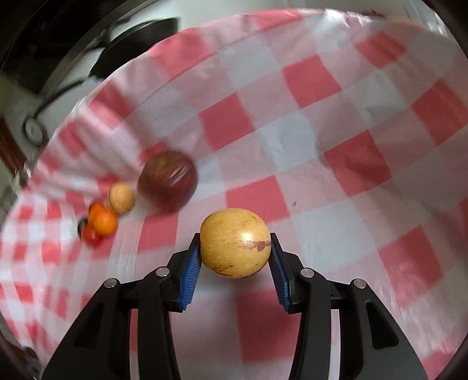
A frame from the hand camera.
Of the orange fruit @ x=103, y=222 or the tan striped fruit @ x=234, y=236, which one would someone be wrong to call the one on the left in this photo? The tan striped fruit
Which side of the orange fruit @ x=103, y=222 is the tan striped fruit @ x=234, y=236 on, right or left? Right
